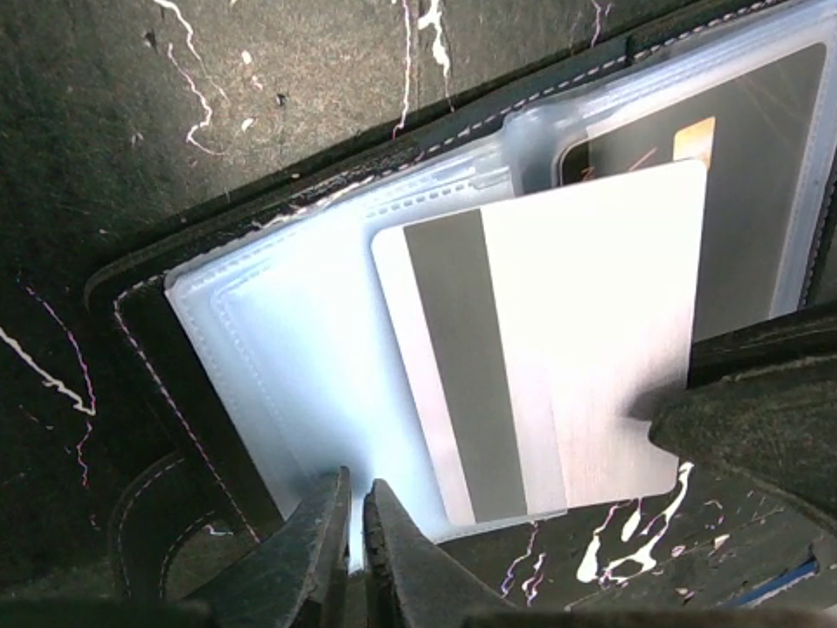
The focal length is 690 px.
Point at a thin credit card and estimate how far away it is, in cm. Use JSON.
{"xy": [542, 314], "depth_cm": 12.7}
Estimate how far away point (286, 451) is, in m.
0.135
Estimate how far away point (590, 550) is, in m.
0.227
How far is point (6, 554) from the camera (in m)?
0.130
